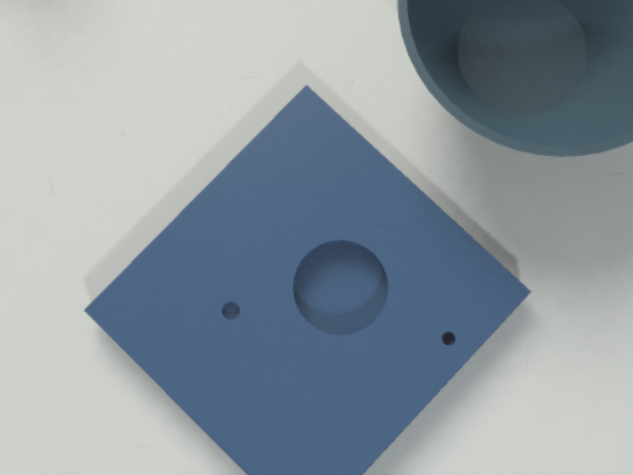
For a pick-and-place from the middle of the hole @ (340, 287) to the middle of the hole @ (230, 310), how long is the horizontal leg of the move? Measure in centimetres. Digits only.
4.6
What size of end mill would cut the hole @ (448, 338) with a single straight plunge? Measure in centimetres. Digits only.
0.6
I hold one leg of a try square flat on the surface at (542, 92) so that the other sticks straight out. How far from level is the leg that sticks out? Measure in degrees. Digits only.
90
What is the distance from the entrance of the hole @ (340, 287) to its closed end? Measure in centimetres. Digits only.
0.9
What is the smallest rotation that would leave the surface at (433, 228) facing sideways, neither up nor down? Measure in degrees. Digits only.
90
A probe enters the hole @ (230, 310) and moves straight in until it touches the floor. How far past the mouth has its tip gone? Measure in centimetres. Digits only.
0.3
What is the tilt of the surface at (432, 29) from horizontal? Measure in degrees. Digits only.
61
